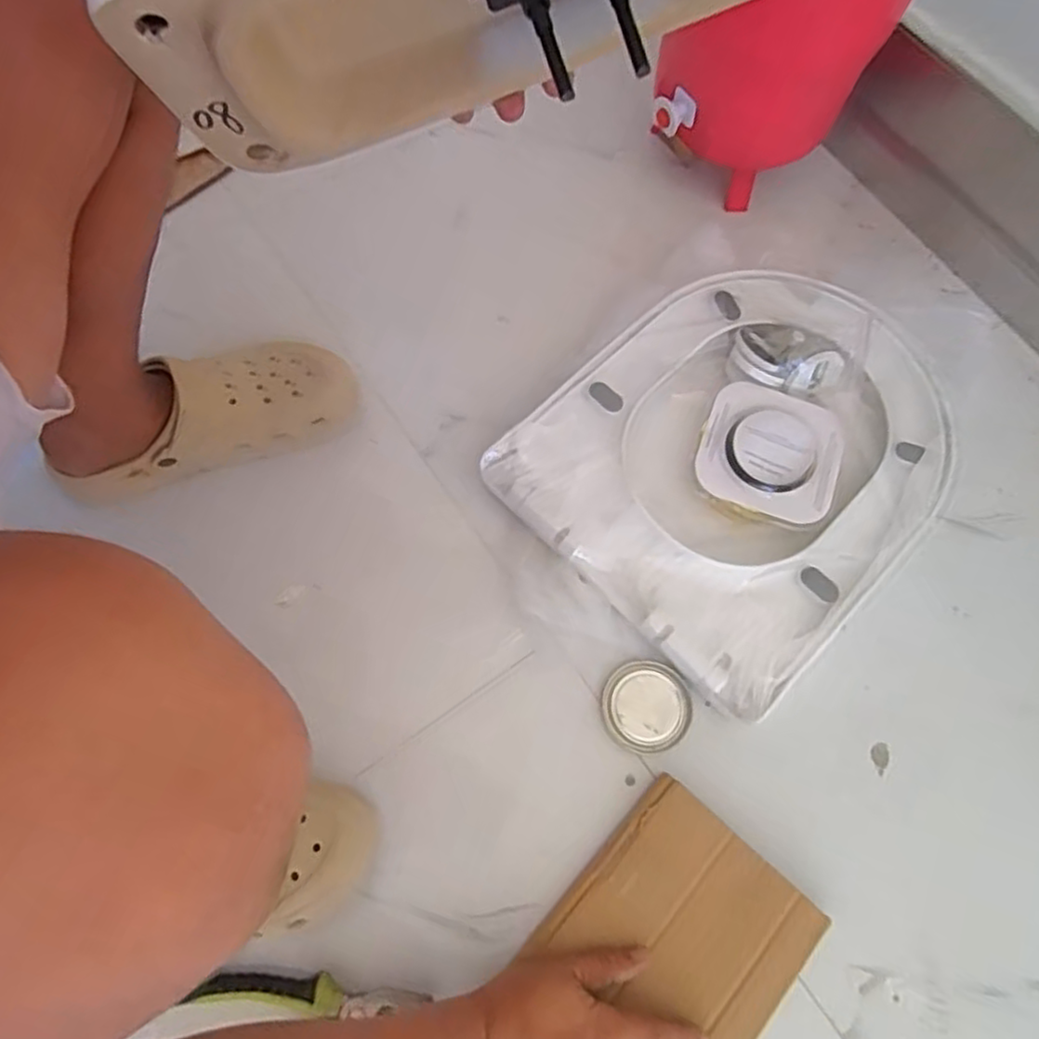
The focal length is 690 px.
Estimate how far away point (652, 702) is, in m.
0.605
